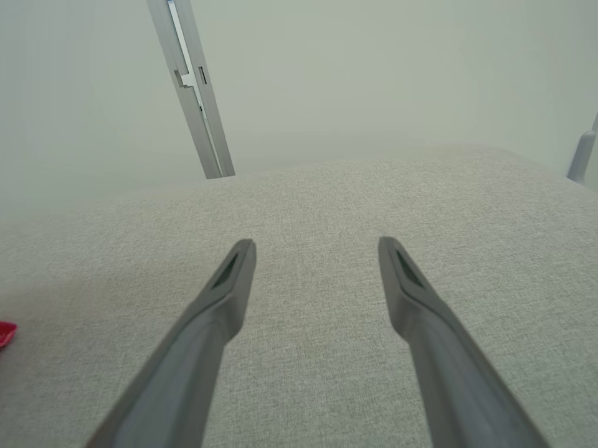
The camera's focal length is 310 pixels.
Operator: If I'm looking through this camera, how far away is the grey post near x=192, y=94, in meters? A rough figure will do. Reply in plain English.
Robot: The distance from the camera to the grey post near x=192, y=94 is 0.69 m.
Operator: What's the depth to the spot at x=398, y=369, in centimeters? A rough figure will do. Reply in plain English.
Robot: In camera coordinates, the spot at x=398, y=369 has a depth of 19 cm.
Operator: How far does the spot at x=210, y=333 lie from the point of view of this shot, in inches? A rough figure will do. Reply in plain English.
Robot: Seen from the camera, the spot at x=210, y=333 lies at a depth of 3 in.
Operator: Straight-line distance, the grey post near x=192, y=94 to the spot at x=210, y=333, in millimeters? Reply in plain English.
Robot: The spot at x=210, y=333 lies at a distance from the grey post near x=192, y=94 of about 726 mm.
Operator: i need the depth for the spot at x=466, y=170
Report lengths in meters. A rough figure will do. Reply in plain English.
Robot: Looking through the camera, the spot at x=466, y=170 is about 0.40 m away.
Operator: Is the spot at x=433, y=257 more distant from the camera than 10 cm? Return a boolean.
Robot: True
